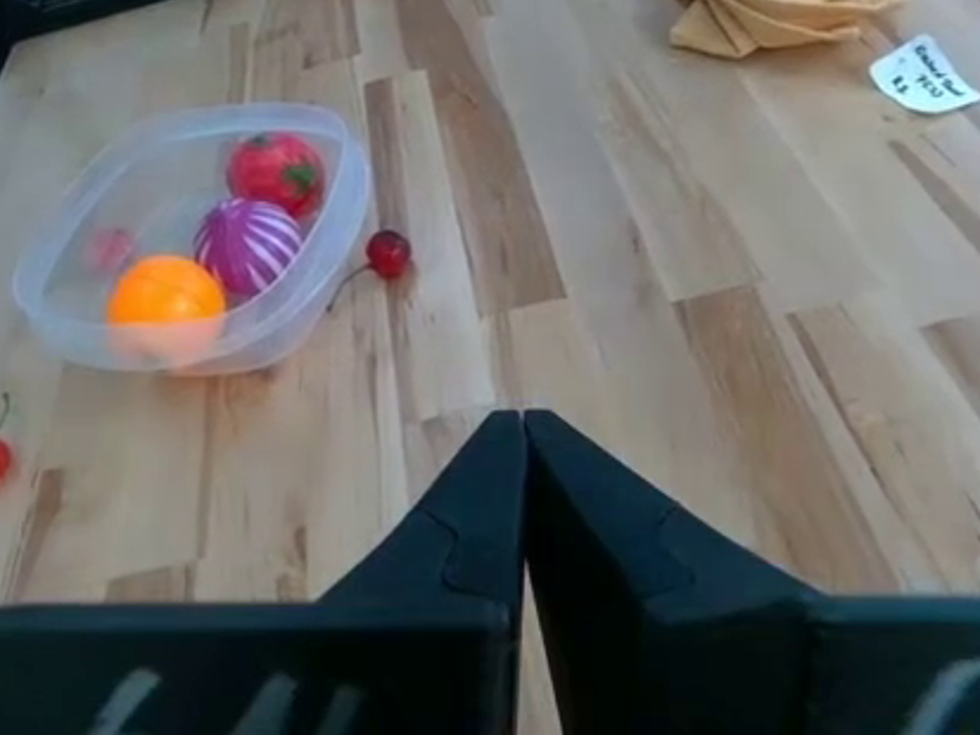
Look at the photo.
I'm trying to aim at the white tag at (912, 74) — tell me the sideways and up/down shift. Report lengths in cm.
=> Right by 24.2 centimetres, up by 2.9 centimetres.
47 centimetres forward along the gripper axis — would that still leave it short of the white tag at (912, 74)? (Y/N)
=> N.
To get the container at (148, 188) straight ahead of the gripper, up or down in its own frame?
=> Down.
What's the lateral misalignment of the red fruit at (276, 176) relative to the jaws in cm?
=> Left by 10.7 centimetres.
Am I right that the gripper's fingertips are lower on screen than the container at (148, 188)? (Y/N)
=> Y.
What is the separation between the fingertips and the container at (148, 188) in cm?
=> 41.7 centimetres.
